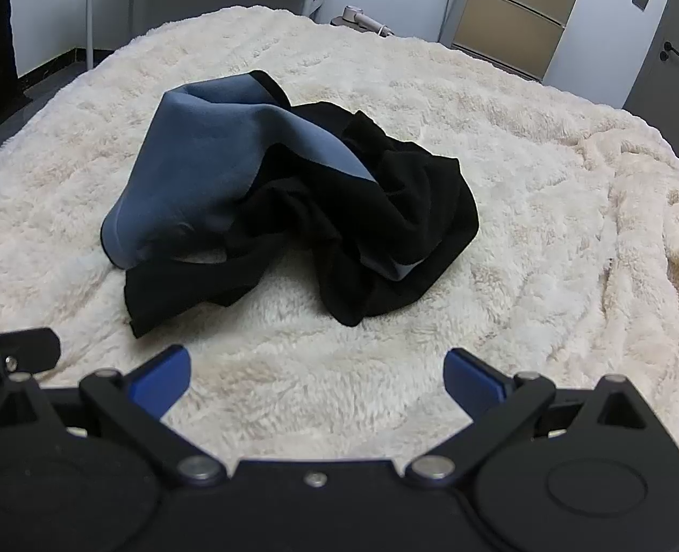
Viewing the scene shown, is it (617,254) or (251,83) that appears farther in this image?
(617,254)

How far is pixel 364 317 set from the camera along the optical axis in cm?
29.6

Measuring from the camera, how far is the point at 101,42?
1485 millimetres

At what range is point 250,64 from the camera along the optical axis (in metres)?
0.560

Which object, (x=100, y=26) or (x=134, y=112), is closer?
(x=134, y=112)

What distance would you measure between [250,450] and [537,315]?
0.257m

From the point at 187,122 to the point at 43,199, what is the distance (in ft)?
0.547

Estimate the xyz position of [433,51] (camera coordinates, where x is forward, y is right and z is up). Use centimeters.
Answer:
(80.6, 22.6, 51.8)

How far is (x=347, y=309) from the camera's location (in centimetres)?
29.1

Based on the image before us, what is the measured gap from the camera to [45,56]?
132.1cm

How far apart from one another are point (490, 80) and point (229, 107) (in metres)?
0.687

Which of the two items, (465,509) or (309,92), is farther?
(309,92)

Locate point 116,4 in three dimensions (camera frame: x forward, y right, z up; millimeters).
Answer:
(1344, -1042, 1289)

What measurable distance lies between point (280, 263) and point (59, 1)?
2.037 meters

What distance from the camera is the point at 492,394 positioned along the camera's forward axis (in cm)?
10.0

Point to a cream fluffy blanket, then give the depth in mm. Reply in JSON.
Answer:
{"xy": [551, 236], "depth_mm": 413}

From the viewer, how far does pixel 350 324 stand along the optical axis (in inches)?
11.39

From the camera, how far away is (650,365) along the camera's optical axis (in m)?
0.297
